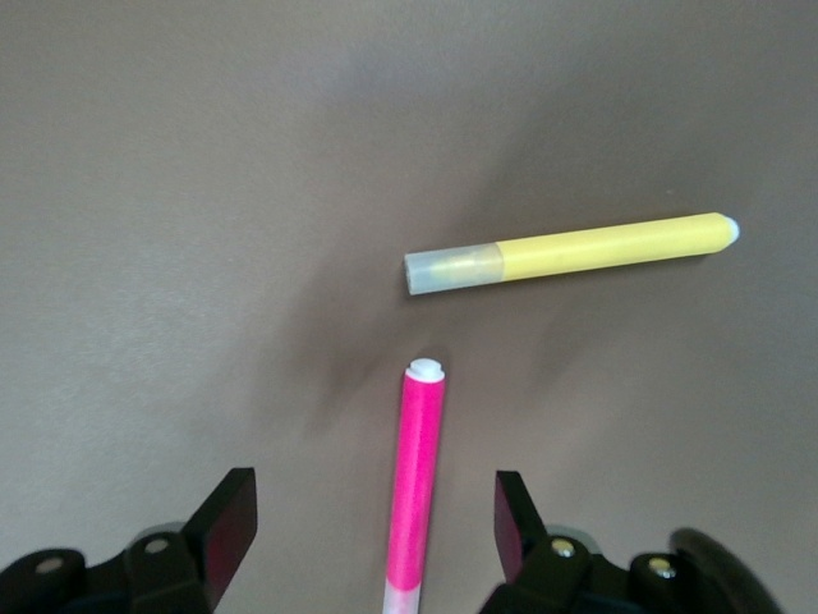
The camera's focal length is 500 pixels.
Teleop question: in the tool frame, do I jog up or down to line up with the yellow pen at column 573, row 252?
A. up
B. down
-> A
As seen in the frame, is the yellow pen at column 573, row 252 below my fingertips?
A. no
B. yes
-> A
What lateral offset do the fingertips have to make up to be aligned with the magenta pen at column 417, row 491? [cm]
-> 1.3 cm to the right.
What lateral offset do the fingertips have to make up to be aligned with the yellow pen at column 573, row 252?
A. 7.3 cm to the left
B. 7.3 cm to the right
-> B
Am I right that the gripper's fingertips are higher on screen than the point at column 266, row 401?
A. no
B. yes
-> A
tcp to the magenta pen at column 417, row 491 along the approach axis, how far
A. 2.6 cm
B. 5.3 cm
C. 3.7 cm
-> C
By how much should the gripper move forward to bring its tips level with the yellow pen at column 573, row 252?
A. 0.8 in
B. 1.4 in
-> B
